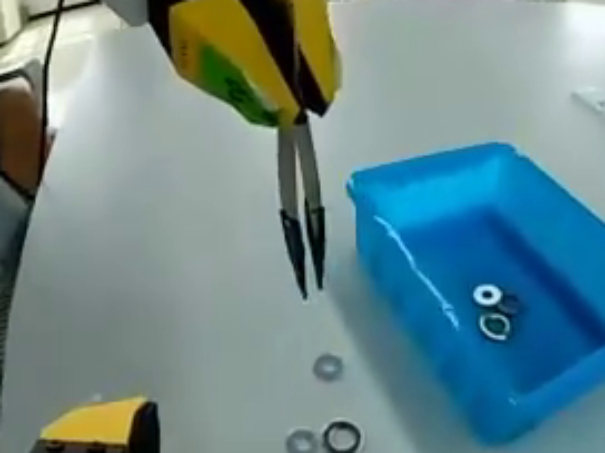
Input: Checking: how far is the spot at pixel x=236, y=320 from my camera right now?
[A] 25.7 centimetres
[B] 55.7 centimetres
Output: A
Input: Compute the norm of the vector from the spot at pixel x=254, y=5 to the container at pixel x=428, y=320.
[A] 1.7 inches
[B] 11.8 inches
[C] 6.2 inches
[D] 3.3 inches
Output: C
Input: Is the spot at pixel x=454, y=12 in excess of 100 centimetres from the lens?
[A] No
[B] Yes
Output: A
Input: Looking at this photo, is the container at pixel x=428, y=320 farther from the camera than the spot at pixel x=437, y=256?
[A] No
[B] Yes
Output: A
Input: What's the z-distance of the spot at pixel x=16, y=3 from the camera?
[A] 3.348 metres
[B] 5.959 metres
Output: A
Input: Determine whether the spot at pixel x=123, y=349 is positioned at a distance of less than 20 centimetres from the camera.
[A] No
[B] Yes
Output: A
